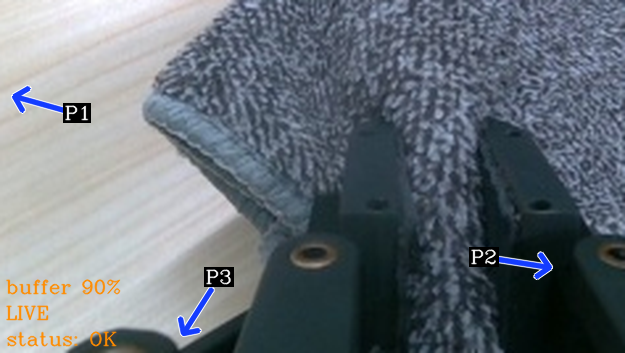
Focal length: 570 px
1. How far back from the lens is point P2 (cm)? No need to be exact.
around 7 cm
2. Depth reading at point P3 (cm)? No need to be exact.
around 18 cm
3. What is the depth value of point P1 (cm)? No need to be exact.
around 21 cm
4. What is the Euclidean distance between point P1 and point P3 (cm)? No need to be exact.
around 10 cm
